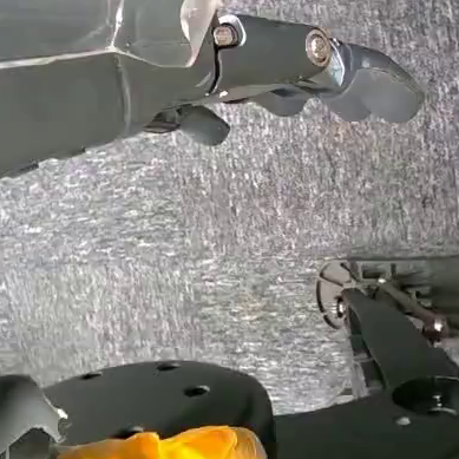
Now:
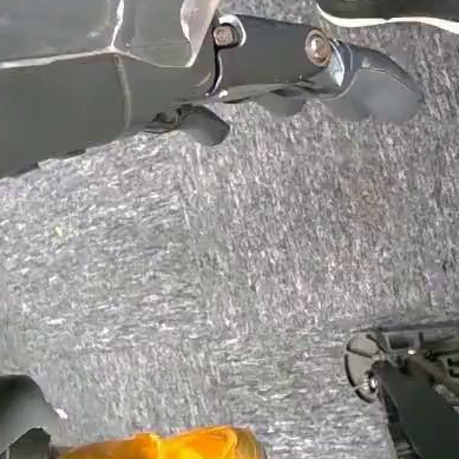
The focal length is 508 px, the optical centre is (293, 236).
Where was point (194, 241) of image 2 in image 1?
[178, 158]
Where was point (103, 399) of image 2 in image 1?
[77, 310]
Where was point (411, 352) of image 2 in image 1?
[381, 281]
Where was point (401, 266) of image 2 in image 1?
[382, 198]
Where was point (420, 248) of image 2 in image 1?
[402, 182]
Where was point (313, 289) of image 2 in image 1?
[292, 215]
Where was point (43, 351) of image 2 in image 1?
[19, 259]
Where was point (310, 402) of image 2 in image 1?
[279, 326]
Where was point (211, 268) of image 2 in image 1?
[194, 187]
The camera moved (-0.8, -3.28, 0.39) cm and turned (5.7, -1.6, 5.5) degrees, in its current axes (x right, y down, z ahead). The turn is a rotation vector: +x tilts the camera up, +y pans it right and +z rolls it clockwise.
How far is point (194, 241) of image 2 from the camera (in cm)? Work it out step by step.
Same point in image 1: (178, 158)
Lens distortion: small
Without the rotation = (178, 158) rotated by (-5.7, 1.6, -5.5) degrees = (189, 220)
Disparity in y = 220 − 241 = -21 px
Pixels from centre = 220 − 236 = -16 px
Depth = (focal length × move down − pixels from centre × move ahead) / disparity = (508 × (-3.28) − (-16) × 0.39) / (-21) = (-1666.24 − (-6.24)) / (-21) = -1660 / (-21) = 79.0 cm
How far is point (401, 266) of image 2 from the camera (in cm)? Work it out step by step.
Same point in image 1: (382, 198)
Lens distortion: small
Without the rotation = (382, 198) rotated by (-5.7, 1.6, -5.5) degrees = (395, 239)
Disparity in y = 239 − 266 = -27 px
Pixels from centre = 239 − 236 = 3 px
Depth = (focal length × move down − pixels from centre × move ahead) / disparity = (508 × (-3.28) − 3 × 0.39) / (-27) = (-1666.24 − 1.17) / (-27) = -1667.41 / (-27) = 61.8 cm
